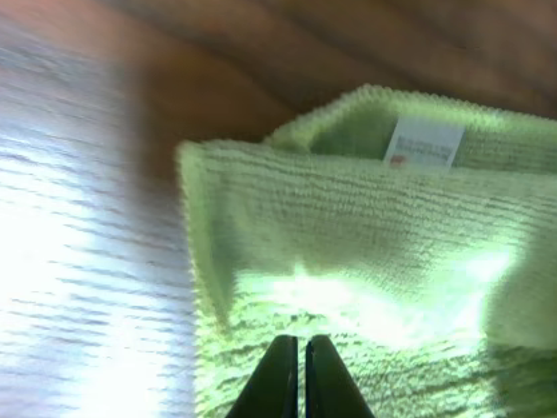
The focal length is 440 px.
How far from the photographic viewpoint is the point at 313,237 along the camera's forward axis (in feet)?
0.35

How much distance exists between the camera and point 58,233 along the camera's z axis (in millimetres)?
106

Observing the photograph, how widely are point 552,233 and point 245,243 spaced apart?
0.270 feet

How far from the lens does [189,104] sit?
0.336 ft

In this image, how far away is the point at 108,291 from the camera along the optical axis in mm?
113

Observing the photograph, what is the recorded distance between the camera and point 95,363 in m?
0.12

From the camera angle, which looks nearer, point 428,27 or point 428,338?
point 428,27

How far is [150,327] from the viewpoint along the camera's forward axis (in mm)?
120

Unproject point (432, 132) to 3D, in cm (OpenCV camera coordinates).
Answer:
(4.0, -2.0, 11.1)

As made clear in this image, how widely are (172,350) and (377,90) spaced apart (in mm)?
91

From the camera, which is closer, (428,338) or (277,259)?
(277,259)

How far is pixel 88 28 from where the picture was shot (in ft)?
0.30

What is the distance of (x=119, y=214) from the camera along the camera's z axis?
0.11 meters

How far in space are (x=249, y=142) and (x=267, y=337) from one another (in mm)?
53

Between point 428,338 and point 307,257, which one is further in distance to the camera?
point 428,338

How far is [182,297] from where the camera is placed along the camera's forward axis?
0.12 metres

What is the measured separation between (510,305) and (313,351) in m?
0.08

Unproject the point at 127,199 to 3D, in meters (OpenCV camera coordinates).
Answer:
(-0.036, -0.002, 0.107)

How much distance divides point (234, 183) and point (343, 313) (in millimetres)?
48

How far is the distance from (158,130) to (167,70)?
14 millimetres

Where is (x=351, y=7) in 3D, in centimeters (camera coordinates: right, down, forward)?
(1.8, -4.9, 10.3)
